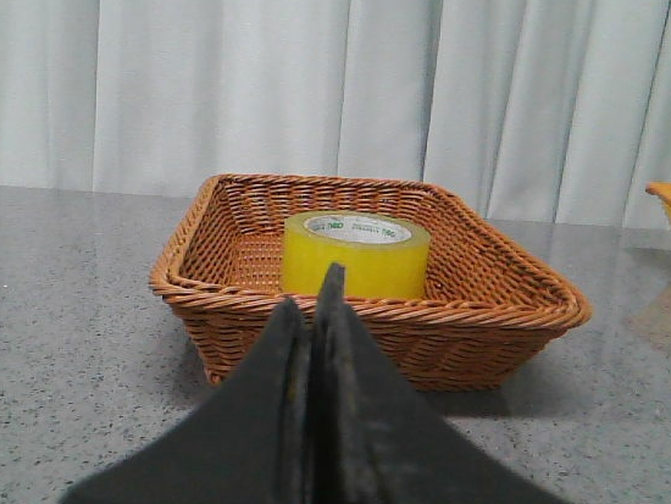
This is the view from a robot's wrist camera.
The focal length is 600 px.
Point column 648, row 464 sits 31.4 cm from the camera.
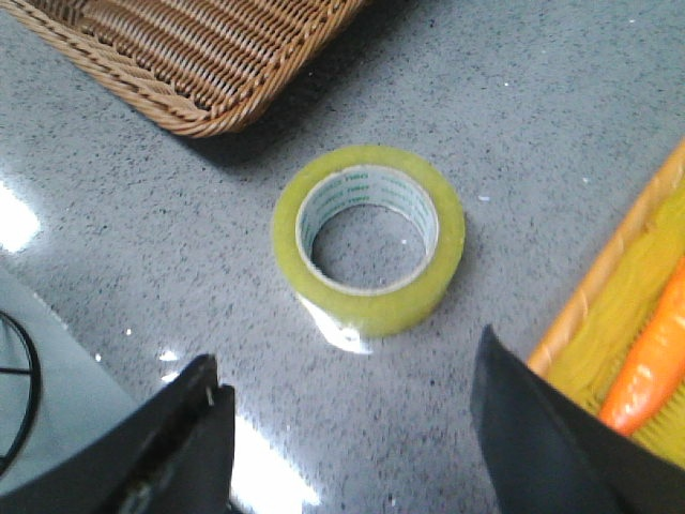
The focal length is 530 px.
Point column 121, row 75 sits 32.9 cm from the camera.
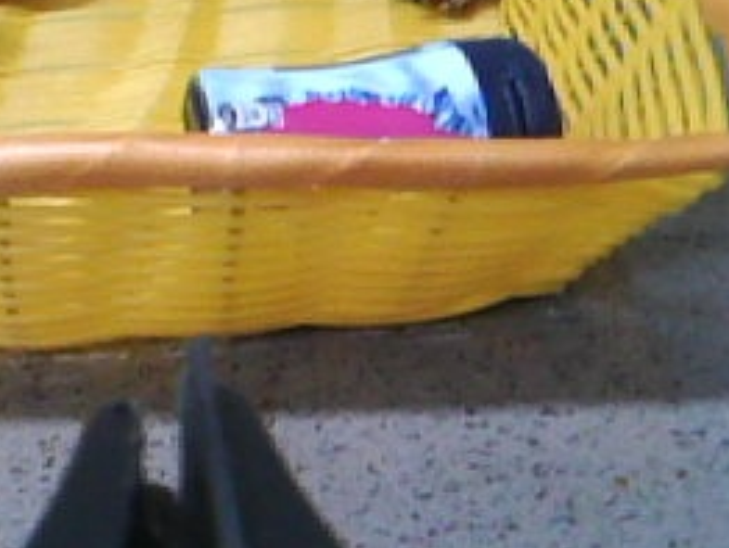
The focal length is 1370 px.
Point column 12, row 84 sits 44.2 cm from the camera.
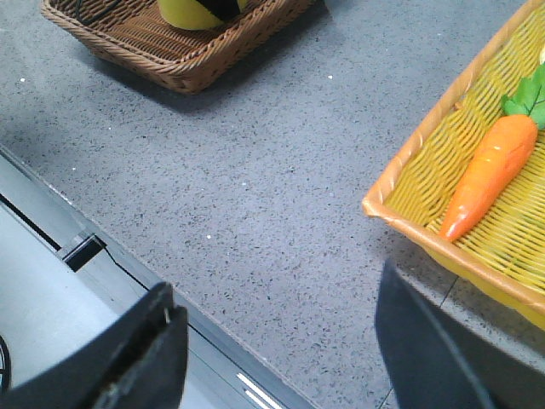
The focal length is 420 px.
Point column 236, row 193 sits 38.0 cm from the camera.
